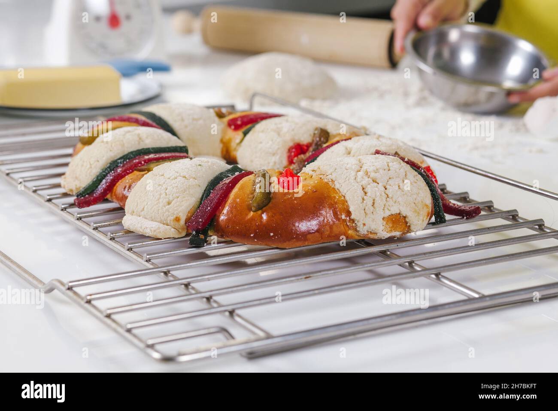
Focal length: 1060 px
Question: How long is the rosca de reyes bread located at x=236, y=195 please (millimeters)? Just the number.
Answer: 309

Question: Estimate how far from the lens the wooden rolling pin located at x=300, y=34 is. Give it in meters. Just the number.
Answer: 1.437

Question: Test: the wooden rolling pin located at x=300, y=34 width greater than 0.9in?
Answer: Yes.

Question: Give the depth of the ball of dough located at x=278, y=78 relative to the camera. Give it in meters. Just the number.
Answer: 1.220

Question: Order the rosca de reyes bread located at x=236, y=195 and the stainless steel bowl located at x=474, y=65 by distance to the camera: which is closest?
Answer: rosca de reyes bread

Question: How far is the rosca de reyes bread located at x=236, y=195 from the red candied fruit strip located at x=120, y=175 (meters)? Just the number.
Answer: 0.114

